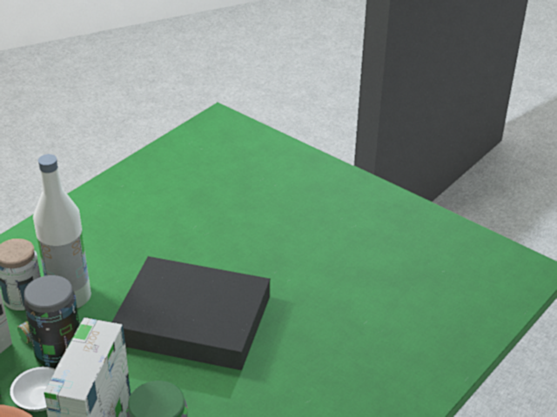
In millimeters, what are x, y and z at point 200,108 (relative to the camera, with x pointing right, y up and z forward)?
(-275, 355, 3490)

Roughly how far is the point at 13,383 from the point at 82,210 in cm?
47.8

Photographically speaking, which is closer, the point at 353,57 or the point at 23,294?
the point at 23,294

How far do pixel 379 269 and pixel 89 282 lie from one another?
531 mm

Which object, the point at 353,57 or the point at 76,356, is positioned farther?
the point at 353,57

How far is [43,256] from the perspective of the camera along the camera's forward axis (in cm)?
168.0

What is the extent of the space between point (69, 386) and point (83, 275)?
41.8 centimetres

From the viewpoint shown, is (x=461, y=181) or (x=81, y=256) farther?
(x=461, y=181)

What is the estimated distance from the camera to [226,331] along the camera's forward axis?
5.403 ft

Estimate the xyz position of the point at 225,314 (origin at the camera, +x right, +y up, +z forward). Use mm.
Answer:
(-90, -180, 1679)

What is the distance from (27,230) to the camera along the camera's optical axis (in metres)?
1.92

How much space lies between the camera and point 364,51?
2.48 m

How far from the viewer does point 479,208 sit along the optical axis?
3.06 m

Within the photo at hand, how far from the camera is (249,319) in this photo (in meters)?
1.67

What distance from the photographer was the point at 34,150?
128.87 inches

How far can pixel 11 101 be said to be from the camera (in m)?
3.51

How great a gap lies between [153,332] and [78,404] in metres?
0.33
